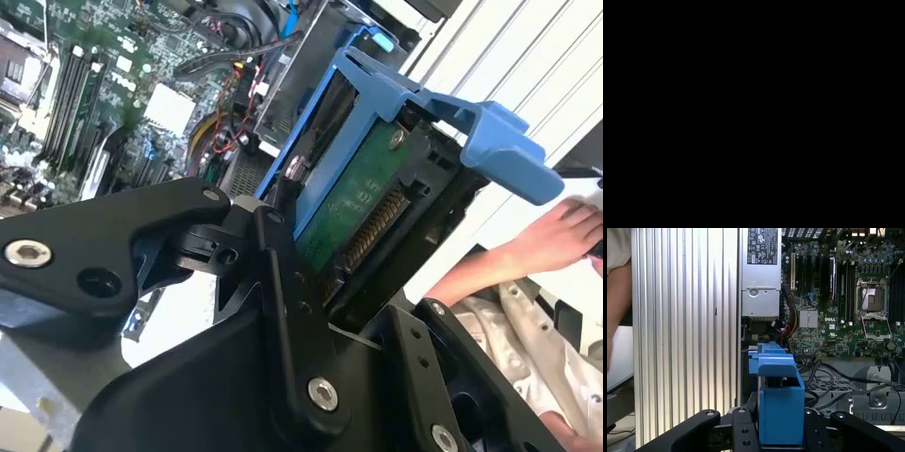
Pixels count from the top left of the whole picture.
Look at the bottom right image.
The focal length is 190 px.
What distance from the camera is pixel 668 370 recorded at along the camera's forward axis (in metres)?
0.466

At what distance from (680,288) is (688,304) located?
0.044 meters

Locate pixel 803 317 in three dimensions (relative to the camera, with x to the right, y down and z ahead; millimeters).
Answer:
(117, -60, 444)

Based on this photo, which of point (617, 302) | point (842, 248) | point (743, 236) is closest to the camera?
point (743, 236)

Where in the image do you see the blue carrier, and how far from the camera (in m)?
(776,392), 0.103 m

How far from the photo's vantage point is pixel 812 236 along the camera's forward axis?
423 millimetres

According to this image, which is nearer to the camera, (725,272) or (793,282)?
(793,282)

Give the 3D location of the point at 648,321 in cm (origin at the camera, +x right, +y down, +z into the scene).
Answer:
(-27.4, -5.3, 46.7)

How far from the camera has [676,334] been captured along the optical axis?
0.469 metres

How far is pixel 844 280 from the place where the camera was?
433 millimetres

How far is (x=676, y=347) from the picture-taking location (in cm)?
46.8

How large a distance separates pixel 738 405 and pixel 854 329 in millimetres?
336

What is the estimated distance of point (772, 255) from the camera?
0.303 meters

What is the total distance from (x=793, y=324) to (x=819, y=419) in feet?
0.960

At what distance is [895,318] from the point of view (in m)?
0.442

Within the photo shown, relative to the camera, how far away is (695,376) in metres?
0.470

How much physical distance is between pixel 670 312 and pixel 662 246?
166 millimetres

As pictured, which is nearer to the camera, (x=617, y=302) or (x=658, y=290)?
(x=658, y=290)
